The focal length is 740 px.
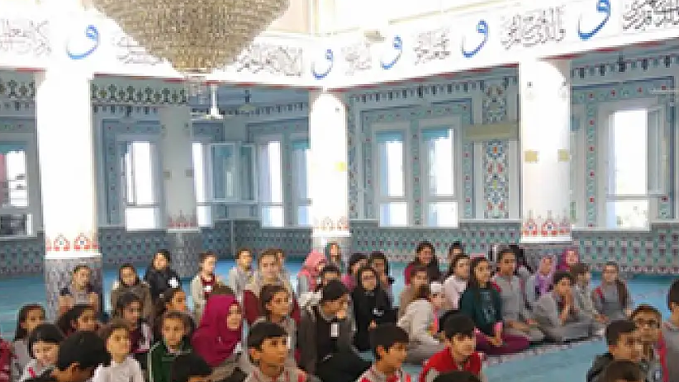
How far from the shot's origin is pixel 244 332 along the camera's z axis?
600cm

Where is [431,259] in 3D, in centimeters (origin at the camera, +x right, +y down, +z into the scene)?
(74, 55, 591)

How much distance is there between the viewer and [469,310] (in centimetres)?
492

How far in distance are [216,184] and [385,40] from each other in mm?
6538

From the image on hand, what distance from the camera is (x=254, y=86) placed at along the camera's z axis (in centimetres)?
770

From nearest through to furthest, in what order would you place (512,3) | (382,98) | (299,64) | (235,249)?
1. (512,3)
2. (299,64)
3. (382,98)
4. (235,249)

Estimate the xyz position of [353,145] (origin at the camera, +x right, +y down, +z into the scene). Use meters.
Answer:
(0.21, -0.70, 11.41)

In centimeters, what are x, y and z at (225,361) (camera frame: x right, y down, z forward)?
(-63, 95, 419)

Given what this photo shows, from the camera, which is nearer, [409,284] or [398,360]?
[398,360]

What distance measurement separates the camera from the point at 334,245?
6.88 metres

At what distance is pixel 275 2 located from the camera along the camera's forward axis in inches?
180

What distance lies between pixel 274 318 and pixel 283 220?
8575 millimetres

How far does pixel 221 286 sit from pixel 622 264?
18.4 feet

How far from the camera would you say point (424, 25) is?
23.3ft

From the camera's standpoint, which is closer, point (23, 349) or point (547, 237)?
point (23, 349)

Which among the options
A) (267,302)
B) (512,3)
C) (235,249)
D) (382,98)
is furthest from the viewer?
(235,249)

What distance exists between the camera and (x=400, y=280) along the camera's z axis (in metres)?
9.20

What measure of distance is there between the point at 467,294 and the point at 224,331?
5.51 ft

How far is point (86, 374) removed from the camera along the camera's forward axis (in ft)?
9.52

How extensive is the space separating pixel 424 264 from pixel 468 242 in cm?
423

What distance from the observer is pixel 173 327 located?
3485mm

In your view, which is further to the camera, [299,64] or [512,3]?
[299,64]

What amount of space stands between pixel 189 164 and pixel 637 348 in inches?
336
